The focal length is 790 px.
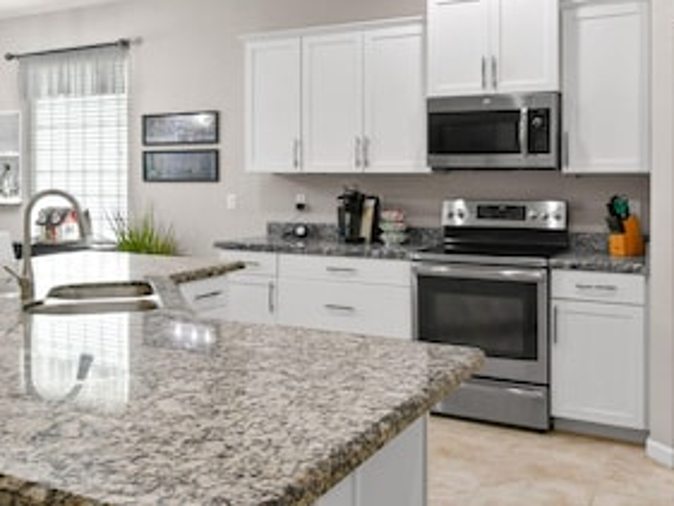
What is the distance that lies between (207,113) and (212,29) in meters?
0.60

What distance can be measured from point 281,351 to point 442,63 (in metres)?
2.87

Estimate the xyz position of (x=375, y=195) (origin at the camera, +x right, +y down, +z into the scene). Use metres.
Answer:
(0.24, -0.37, 4.96)

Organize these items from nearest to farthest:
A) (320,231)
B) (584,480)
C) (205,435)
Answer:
(205,435) → (584,480) → (320,231)

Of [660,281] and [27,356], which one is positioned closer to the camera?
[27,356]

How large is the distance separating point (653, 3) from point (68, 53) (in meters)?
4.34

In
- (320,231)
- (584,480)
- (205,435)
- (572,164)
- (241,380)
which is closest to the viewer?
(205,435)

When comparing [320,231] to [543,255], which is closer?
[543,255]

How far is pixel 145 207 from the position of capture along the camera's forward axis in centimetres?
588

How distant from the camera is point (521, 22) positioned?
399 cm

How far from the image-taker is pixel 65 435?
116 cm

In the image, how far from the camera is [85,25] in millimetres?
6021

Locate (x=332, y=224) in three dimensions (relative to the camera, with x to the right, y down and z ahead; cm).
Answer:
(-4, -20, 516)

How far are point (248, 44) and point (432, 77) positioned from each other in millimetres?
1323

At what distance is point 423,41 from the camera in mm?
4383

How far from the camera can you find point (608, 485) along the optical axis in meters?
3.37

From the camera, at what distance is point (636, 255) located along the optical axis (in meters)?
4.01

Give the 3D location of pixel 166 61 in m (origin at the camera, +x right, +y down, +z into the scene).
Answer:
(-1.26, -1.42, 5.67)

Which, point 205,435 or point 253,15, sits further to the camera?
point 253,15

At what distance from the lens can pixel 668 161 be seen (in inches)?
138

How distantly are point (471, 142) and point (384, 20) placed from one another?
98cm

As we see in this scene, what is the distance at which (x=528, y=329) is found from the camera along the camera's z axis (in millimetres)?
3971

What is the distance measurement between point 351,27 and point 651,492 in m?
2.87
